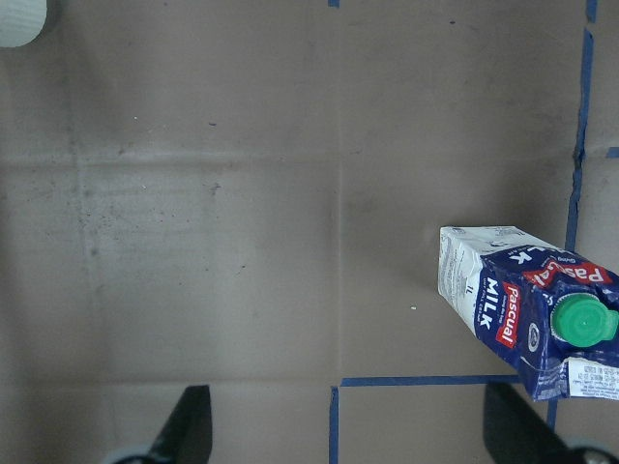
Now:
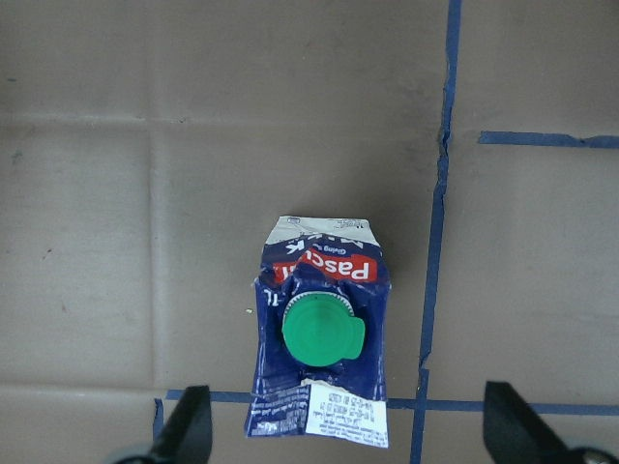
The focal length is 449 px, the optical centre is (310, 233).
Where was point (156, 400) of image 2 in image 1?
[332, 387]
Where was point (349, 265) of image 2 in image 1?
[583, 271]
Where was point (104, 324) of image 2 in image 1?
[290, 325]
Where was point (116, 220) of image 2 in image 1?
[302, 238]
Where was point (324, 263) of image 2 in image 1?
[565, 270]
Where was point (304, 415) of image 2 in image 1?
[564, 383]
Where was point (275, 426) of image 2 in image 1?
[550, 393]
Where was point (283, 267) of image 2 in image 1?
[534, 275]
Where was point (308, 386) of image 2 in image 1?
[566, 362]
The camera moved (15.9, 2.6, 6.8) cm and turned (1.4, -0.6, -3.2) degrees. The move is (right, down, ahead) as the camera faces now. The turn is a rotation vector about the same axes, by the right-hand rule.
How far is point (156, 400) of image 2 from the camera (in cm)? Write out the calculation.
Match in image 1: (332, 387)
Lens distortion: small
With the camera's turn undone = (332, 387) rotated by (-1.4, 0.6, 3.2) degrees = (328, 401)
Parallax in x = 328 - 156 = 172 px
Pixels from centre = 328 - 310 = 18 px
Depth = (focal length * move right - pixels from centre * move ahead) / parallax = (449 * 15.9 - 18 * 6.8) / 172 = (7139.1 - 122.4) / 172 = 7016.7 / 172 = 40.8 cm
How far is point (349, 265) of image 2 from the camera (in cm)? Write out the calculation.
Match in image 1: (583, 271)
Lens distortion: small
With the camera's turn undone = (583, 271) rotated by (-1.4, 0.6, 3.2) degrees = (587, 298)
Parallax in x = 587 - 349 = 238 px
Pixels from centre = 587 - 310 = 277 px
Depth = (focal length * move right - pixels from centre * move ahead) / parallax = (449 * 15.9 - 277 * 6.8) / 238 = (7139.1 - 1883.6) / 238 = 5255.5 / 238 = 22.1 cm
